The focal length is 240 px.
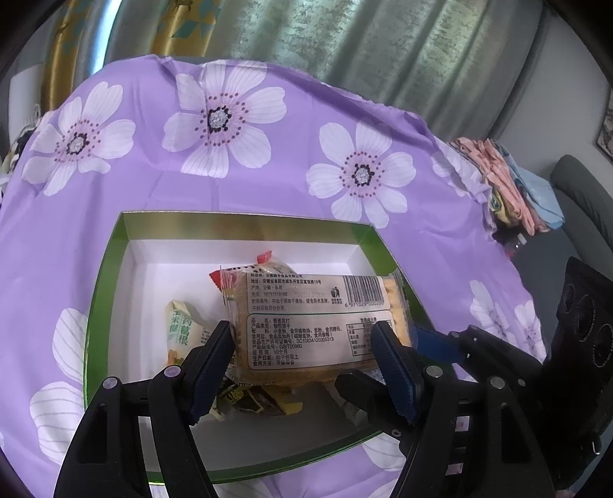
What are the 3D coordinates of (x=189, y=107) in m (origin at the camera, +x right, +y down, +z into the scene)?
(-0.188, -0.252, 0.291)

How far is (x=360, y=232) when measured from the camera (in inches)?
10.85

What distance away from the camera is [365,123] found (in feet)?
1.351

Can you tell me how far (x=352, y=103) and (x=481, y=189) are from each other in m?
0.448

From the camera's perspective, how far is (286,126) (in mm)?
378

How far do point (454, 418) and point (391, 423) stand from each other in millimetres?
37

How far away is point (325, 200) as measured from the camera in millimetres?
420

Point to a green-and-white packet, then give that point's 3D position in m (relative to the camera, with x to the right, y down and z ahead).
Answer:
(184, 330), at (-0.088, 0.050, 0.152)

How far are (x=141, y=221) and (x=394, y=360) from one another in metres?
0.215

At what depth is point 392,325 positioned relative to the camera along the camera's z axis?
0.131m

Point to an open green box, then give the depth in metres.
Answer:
(245, 220), 0.213 metres

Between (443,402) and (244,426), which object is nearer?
(443,402)

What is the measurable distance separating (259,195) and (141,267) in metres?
0.224

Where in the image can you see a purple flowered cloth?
(191, 172)

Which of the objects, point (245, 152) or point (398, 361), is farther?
point (245, 152)

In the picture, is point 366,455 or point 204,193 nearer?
point 366,455

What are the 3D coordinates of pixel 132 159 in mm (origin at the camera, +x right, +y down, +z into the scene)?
(-308, -184, 312)

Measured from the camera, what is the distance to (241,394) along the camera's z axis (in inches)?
5.57

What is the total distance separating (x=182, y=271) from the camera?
0.733 ft

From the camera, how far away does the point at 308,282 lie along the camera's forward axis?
0.130 m
